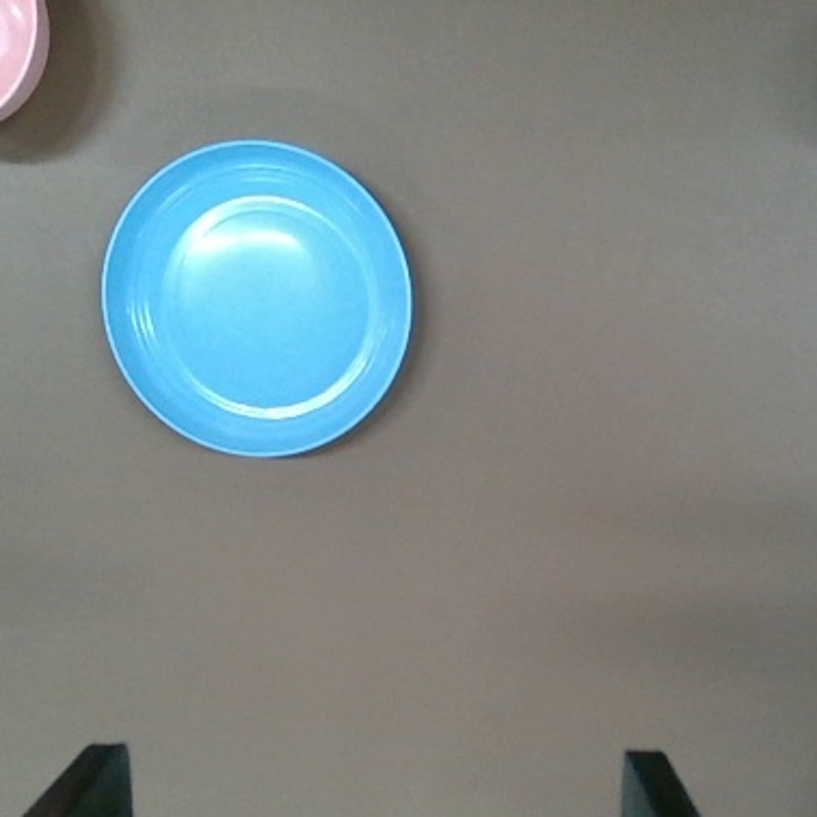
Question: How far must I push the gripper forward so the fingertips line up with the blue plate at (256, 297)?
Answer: 40.3 cm

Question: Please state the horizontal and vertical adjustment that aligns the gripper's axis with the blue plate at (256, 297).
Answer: 10.6 cm to the left, 12.5 cm up

